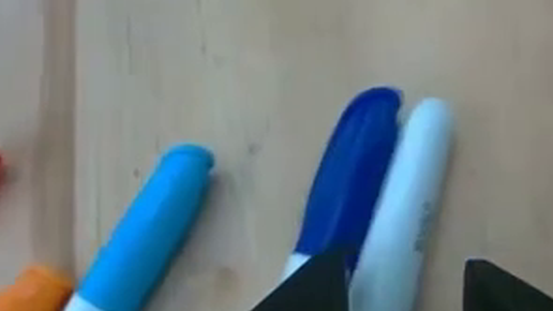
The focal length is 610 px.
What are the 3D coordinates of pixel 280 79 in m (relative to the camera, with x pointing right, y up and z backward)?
(0.001, 0.018, -0.144)

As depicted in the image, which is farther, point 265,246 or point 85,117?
point 85,117

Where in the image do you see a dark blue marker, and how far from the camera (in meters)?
[349,163], 0.122 meters

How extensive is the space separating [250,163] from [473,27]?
2.31 inches

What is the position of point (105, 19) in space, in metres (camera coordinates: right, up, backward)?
(-0.044, 0.036, -0.168)

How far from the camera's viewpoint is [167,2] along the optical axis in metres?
0.164

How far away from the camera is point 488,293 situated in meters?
0.087

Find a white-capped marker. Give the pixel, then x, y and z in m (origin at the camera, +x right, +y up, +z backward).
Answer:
(405, 201), at (0.025, -0.009, -0.116)

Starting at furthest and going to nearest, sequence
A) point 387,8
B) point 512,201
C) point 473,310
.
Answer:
point 387,8, point 512,201, point 473,310

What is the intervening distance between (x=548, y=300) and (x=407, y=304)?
32mm

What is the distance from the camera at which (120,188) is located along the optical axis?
0.479 ft

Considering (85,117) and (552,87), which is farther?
(85,117)

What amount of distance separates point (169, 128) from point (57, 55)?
43 mm

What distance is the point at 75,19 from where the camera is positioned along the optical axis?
17.2 centimetres

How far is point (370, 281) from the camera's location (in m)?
0.110

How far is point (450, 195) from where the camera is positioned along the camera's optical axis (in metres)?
0.120

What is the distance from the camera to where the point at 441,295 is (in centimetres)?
11.3

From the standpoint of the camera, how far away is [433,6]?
0.138 m

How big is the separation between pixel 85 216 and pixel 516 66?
4.05 inches
